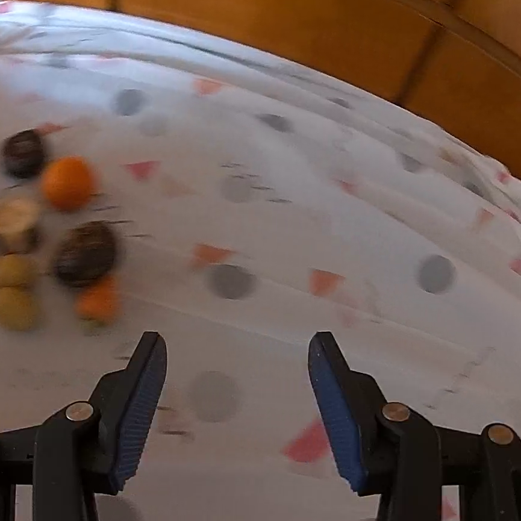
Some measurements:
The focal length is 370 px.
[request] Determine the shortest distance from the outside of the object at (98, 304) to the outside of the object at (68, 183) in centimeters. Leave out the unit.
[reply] 6.1
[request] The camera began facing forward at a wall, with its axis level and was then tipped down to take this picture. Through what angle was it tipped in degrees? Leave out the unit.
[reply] 53
